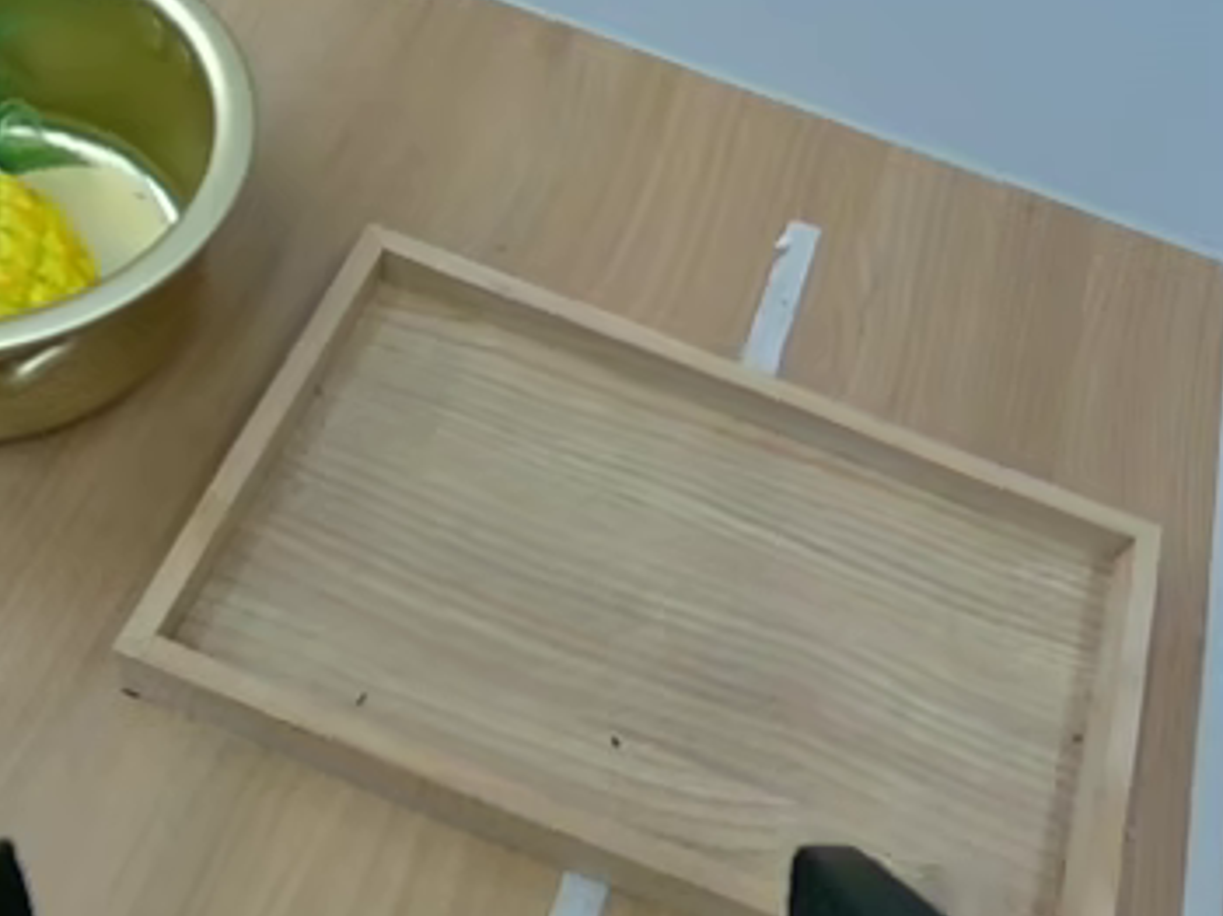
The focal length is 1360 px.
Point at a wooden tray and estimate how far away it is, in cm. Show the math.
Position in the image: (620, 603)
Opposite edges: (233, 454), (1127, 798)
Span in pixels = sqrt((1127 - 233)**2 + (798 - 454)**2) = 958 px
Actual span ~ 25.8 cm
Distance = focal length * actual span / span in pixels = 1360 * 25.8 / 958 = 36.6 cm
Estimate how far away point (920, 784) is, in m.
0.371
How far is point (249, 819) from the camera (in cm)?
34.6
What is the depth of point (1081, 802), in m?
0.370
